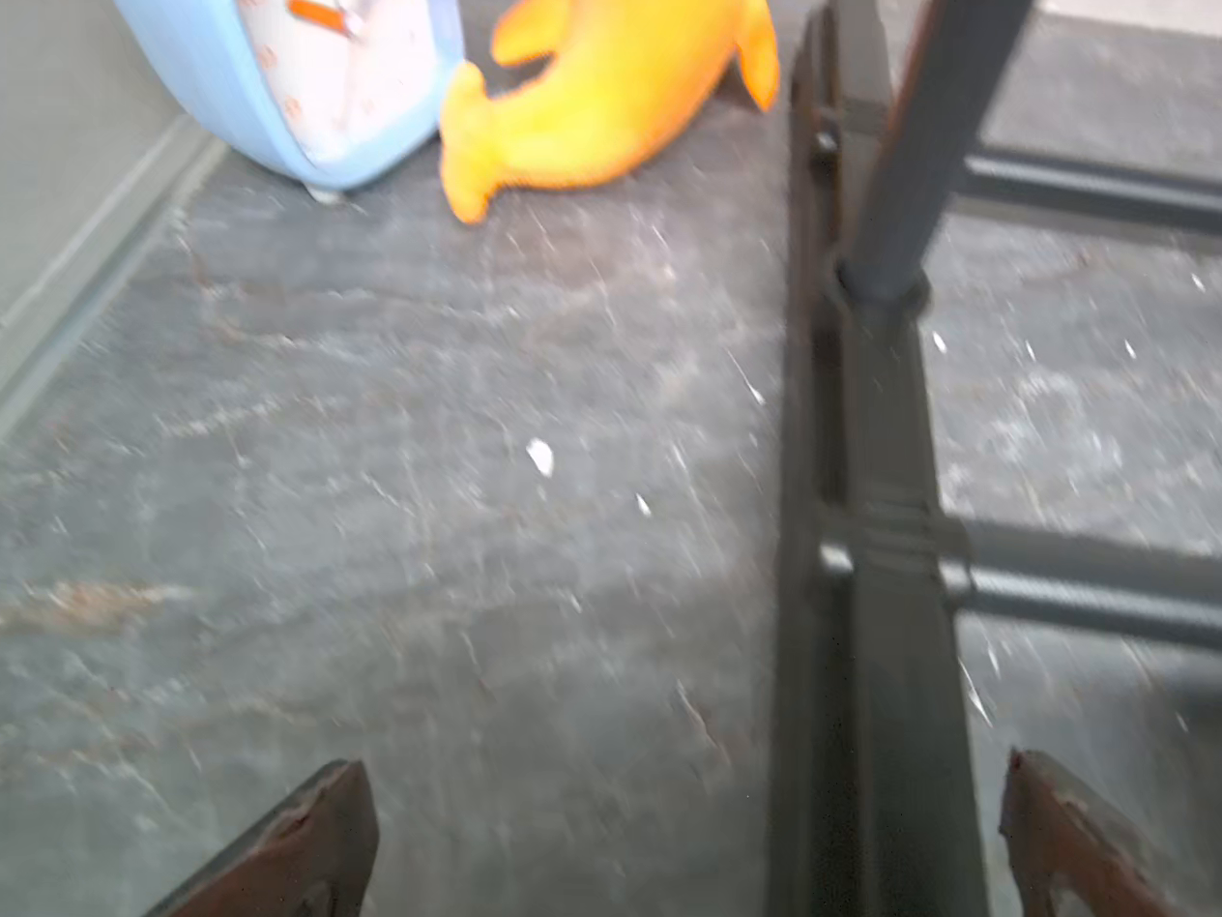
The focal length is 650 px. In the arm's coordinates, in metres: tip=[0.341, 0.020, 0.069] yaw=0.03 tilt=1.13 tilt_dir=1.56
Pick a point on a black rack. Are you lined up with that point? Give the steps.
Black rack: at (877, 911)
Going straight down, the gripper lands at: (667, 856)
Gap right in the picture ≈ 0.033 m
Gap up in the picture ≈ -0.011 m
Picture right, in the arm's axes = (cos(yaw), sin(yaw)) = (cos(0.03), sin(0.03)) = (1.000, 0.030)
Picture up, in the arm's axes = (-sin(yaw), cos(yaw)) = (-0.030, 1.000)
Move = gap right * picture right + gap up * picture up = 0.033 * (1.000, 0.030) + (-0.011) * (-0.030, 1.000) = (0.033, -0.010) m
Goal = tip + move = (0.341, 0.020) + (0.033, -0.010) = (0.374, 0.010) m
Distance to move = sqrt(0.033^2 + (-0.010)^2) = 0.034 m
Lined up (within 0.02 m)? 0.034 >= 0.02, so no
